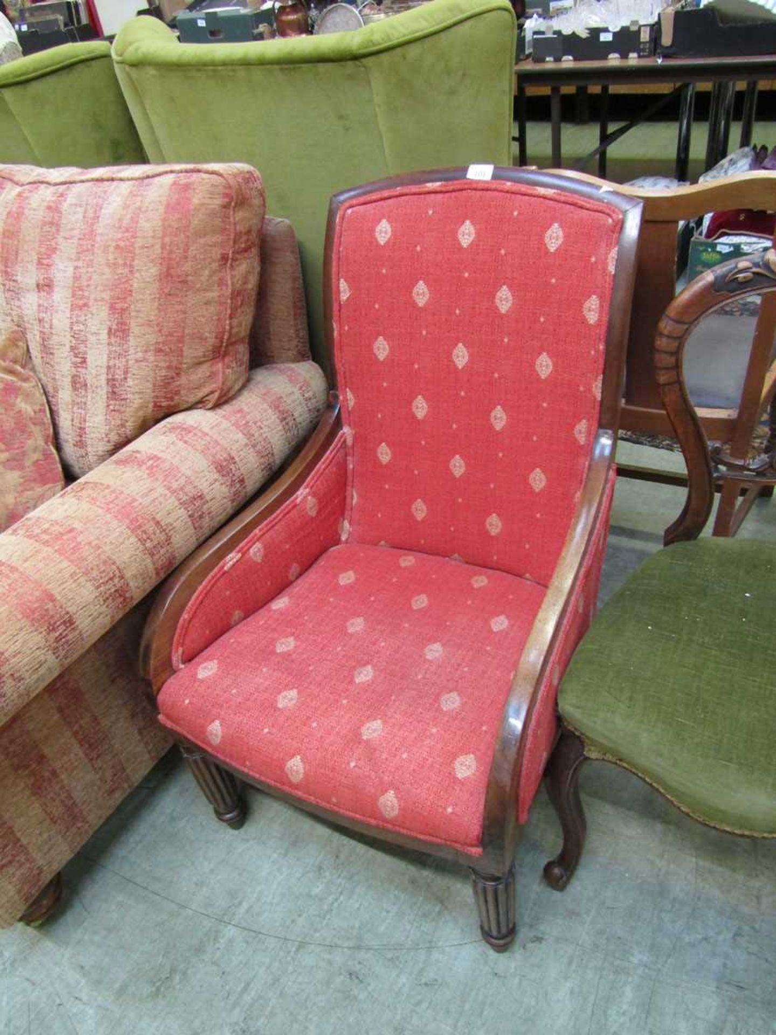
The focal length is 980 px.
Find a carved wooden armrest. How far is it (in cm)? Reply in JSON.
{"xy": [547, 650], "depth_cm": 121.1}
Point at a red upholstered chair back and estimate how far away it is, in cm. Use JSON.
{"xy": [470, 362], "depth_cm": 143.0}
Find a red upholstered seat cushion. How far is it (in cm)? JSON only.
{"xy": [366, 687], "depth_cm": 134.4}
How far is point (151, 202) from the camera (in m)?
1.502
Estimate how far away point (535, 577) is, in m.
1.512
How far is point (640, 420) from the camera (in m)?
1.675
